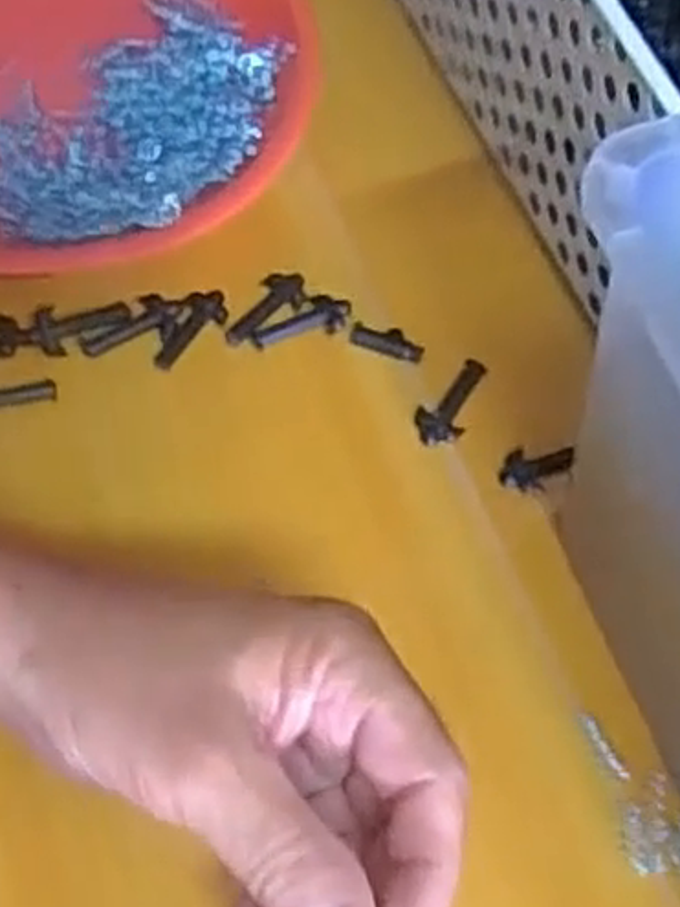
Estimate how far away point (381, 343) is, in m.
0.431
